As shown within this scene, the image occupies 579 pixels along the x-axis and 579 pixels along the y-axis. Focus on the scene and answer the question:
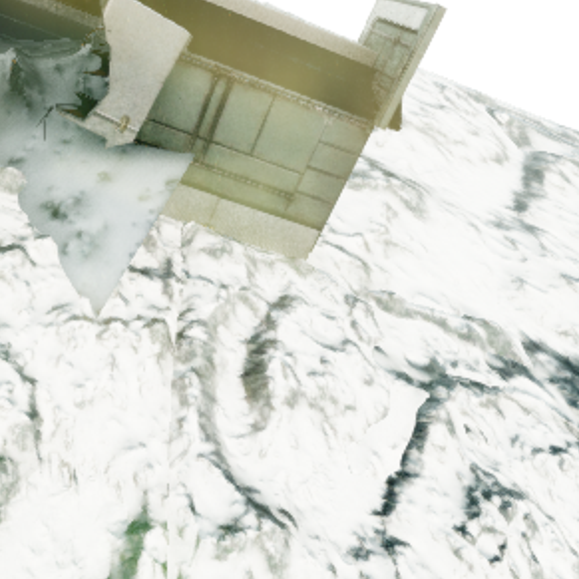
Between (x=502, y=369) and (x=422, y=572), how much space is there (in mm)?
4869

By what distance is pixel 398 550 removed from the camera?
6954 millimetres

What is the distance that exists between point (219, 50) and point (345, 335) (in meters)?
4.64

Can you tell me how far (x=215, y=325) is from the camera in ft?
28.0

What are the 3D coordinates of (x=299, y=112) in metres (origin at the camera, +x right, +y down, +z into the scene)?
(0.10, -2.68, 9.79)

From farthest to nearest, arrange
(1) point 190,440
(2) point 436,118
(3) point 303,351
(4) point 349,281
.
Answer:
(2) point 436,118
(4) point 349,281
(3) point 303,351
(1) point 190,440

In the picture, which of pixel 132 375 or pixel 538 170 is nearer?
pixel 132 375

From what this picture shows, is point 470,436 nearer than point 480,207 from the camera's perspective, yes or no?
Yes

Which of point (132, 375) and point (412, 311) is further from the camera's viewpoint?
point (412, 311)

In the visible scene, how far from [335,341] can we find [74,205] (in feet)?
13.7

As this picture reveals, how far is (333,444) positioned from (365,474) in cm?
49

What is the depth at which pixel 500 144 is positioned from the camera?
74.4 ft

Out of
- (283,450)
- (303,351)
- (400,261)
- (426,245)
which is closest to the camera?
(283,450)

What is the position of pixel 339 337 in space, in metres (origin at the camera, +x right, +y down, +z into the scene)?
(0.67, 0.70, 9.53)

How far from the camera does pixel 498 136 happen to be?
77.5 feet

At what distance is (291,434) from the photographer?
24.8 ft

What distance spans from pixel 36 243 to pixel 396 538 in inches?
221

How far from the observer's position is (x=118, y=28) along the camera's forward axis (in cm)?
850

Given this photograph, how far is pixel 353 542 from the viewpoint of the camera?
22.6 feet

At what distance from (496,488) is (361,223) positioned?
6.03m

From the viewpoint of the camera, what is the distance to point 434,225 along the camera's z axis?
14513 mm

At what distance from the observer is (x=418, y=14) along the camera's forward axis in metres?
9.80

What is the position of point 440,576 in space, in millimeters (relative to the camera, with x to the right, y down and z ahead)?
(1523, 2989, 6976)
